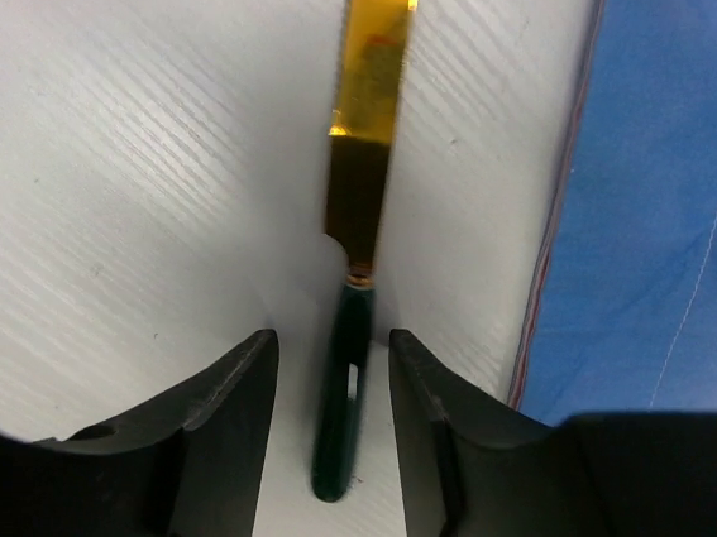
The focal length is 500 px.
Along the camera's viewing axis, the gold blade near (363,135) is 12.4 centimetres out.
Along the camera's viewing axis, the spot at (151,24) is 11.3 centimetres out.
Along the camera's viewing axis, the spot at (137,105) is 11.9 centimetres out.
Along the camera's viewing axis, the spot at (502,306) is 14.6 centimetres out.
